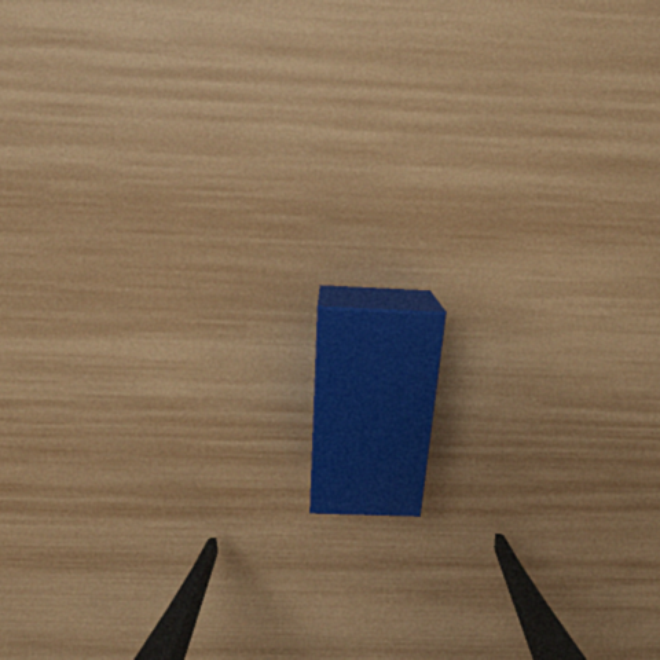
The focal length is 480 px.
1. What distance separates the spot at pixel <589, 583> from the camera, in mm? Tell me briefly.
Approximately 168 millimetres.
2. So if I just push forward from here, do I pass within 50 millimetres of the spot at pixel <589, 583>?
no
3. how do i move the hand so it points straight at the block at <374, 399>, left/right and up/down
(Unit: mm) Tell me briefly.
Translate 4 millimetres to the right and 57 millimetres up.
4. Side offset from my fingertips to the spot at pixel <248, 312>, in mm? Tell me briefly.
Something like 30 millimetres to the left.
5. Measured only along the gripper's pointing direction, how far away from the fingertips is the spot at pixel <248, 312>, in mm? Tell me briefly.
I'd say 7 millimetres.
